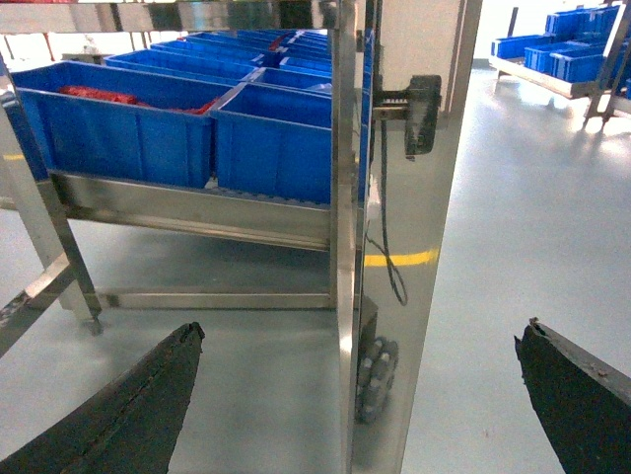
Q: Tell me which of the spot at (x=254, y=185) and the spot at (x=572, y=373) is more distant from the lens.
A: the spot at (x=254, y=185)
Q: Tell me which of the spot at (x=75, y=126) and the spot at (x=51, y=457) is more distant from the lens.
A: the spot at (x=75, y=126)
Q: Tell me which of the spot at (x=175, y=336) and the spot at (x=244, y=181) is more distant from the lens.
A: the spot at (x=244, y=181)
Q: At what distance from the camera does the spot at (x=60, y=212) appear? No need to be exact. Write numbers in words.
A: seventy-eight centimetres
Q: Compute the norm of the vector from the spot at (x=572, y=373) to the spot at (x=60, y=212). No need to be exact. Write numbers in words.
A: ninety centimetres
